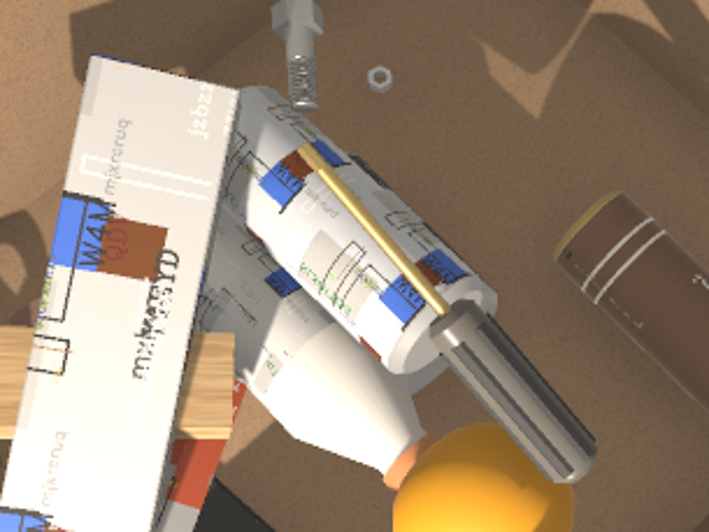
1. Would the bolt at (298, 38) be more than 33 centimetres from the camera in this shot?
Yes.
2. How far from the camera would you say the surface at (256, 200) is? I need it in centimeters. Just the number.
39.6
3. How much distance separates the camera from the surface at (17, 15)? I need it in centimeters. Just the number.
45.4
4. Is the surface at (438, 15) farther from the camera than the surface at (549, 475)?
Yes.
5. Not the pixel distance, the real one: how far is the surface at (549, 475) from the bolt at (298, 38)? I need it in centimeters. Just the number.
21.1
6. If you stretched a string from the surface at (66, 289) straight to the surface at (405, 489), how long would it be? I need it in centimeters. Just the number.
13.9
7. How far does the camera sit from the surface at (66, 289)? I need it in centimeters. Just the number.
34.3
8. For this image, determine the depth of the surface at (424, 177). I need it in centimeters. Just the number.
54.5
